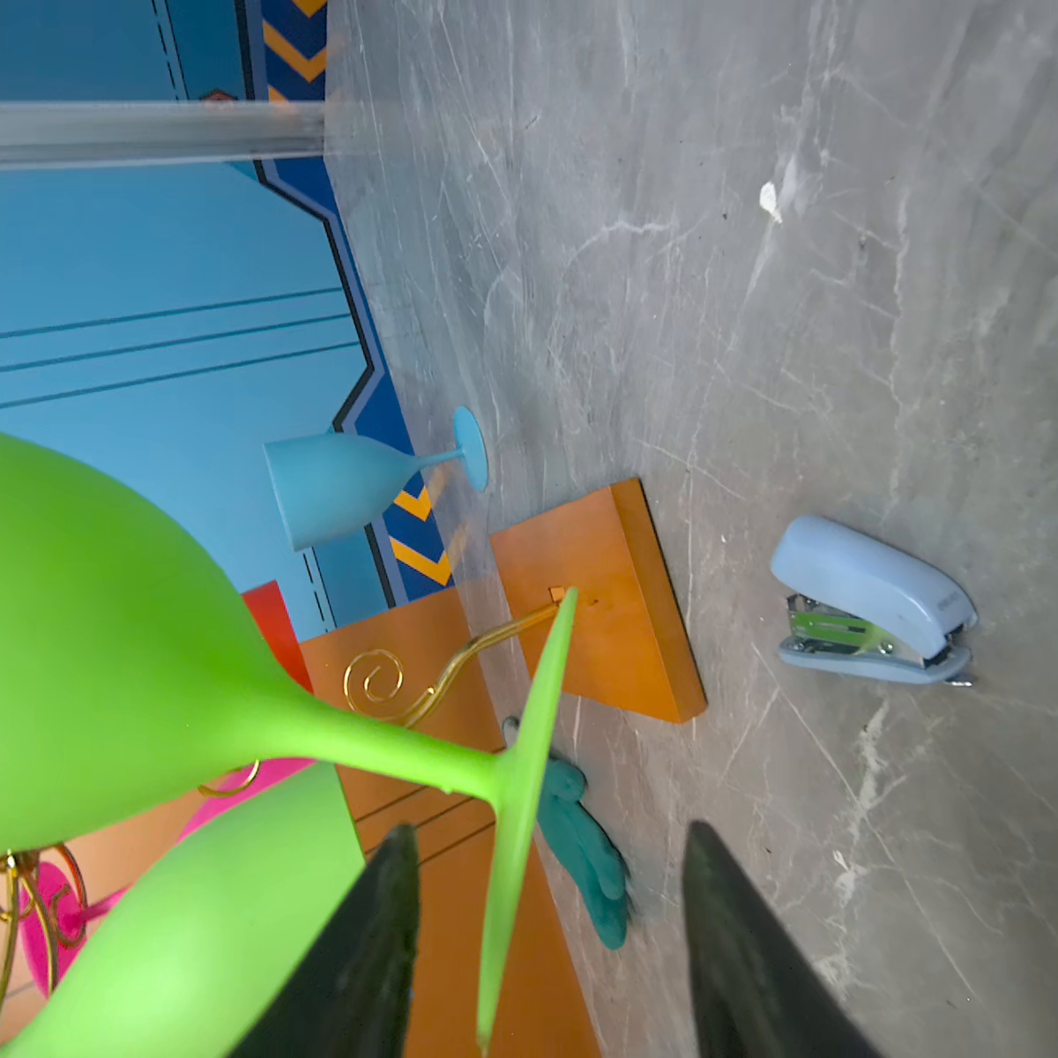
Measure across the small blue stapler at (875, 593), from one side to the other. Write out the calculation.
Physical span ≈ 3.9 cm
Edges: (863, 675), (883, 543)
Span in pixels = √((883 - 863)² + (675 - 543)²) = 134 px
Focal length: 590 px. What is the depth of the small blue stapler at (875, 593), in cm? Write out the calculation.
Depth = focal length × physical span / span in pixels = 590 × 3.9 / 134 = 17.2 cm
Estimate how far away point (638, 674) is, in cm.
32.5
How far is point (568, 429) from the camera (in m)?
0.37
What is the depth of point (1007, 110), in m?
0.14
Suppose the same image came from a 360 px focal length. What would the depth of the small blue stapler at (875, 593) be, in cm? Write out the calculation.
Depth = focal length × physical span / span in pixels = 360 × 3.9 / 134 = 10.5 cm
